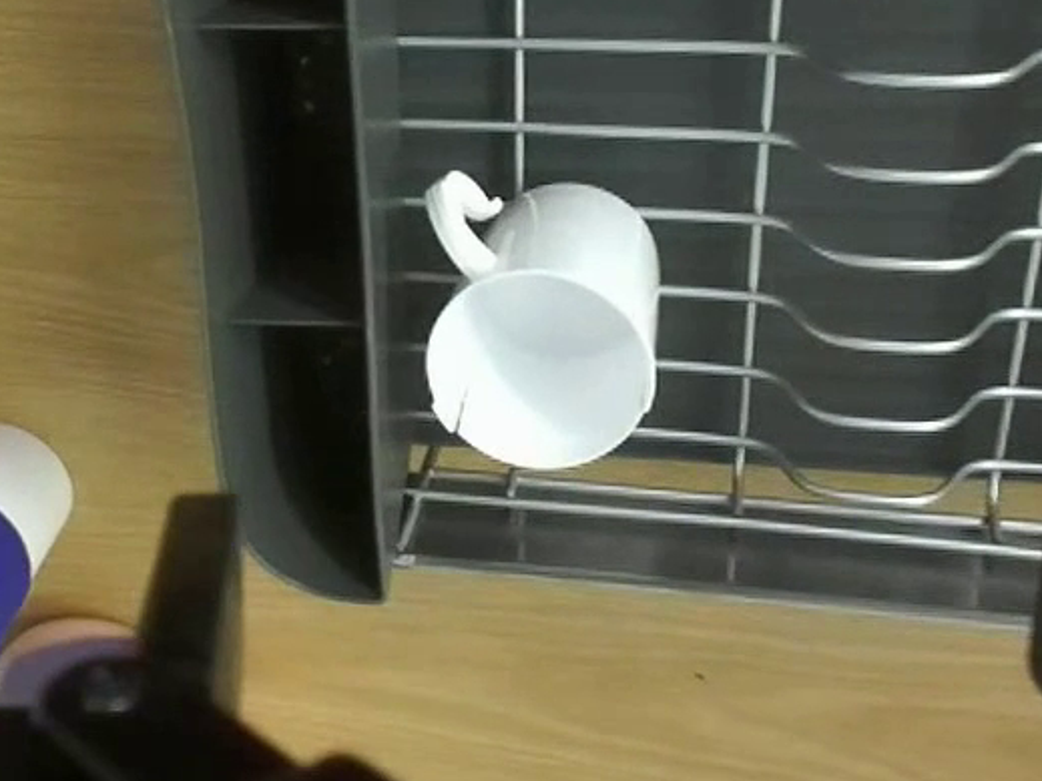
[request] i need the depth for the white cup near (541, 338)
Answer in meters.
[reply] It's 0.474 meters away.
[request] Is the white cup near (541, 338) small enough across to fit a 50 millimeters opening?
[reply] no
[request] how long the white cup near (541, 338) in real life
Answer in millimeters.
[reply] Around 97 millimeters long.
